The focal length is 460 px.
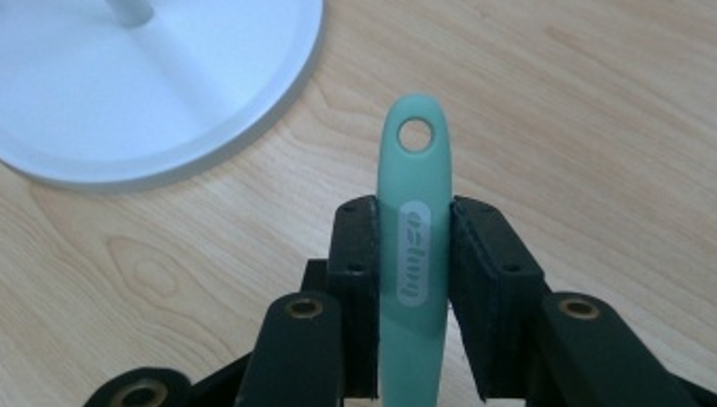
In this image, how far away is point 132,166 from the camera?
0.738 feet

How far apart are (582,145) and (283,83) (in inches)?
6.00

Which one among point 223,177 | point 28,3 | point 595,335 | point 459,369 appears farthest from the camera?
point 28,3

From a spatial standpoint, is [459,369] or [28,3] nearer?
[459,369]

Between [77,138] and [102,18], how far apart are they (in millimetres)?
78

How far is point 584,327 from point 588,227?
6.26 inches

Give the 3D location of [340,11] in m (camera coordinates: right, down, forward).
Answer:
(-0.010, -0.110, 0.266)

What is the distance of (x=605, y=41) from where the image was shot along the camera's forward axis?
0.801 ft

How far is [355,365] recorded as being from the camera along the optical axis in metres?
0.080

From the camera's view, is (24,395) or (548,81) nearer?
(24,395)

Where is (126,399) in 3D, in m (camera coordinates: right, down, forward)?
(-0.029, 0.025, 0.059)

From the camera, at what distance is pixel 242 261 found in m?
0.213

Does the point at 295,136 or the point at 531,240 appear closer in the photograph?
the point at 531,240

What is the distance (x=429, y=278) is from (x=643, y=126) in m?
0.182

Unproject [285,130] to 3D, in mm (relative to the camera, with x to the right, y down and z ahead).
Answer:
(-37, -37, 238)

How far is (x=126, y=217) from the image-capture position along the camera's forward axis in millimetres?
226

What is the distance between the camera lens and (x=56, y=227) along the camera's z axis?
22.7 cm

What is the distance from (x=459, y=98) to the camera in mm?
238

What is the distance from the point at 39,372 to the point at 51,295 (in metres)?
0.033

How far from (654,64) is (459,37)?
4.07 inches

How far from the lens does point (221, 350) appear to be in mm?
199

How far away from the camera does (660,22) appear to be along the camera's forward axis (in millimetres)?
246

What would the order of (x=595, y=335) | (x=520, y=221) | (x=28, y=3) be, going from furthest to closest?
(x=28, y=3), (x=520, y=221), (x=595, y=335)
